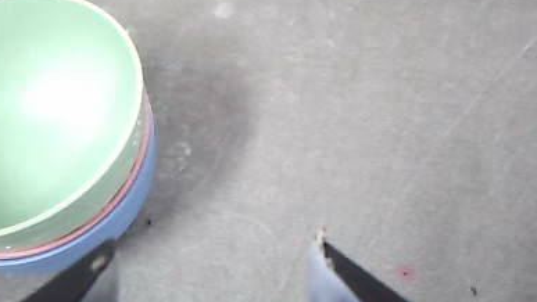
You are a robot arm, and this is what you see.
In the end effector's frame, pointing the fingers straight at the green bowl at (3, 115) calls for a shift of 4.8 inches left and 1.9 inches down.
